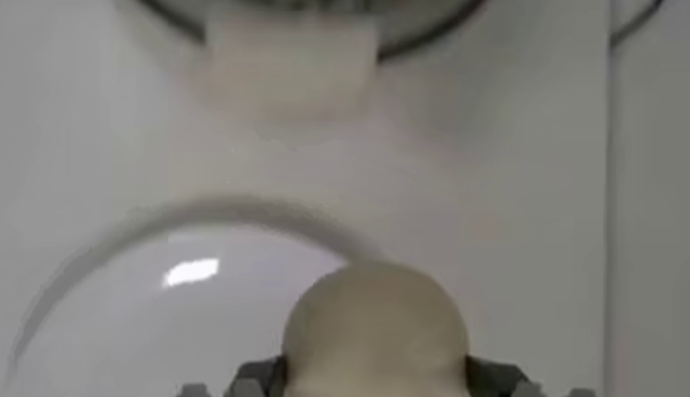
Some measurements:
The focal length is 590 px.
(1) Guess how far the spot at (220, 189) is from the lens. Roughly is fine. Spell it out.
Solution: Eighteen inches.
(2) In this picture, how far from the camera is the spot at (261, 174)? Roughly is fine. Spell it out.
Solution: Nineteen inches.
(3) dist the spot at (162, 75) to the spot at (220, 189)? Roughly is fine. Spell it out.
Solution: Four inches.
(4) What distance is there between the spot at (652, 359) and the spot at (24, 124)? Roughly is fine. Spell it out.
Solution: Twenty-two inches.
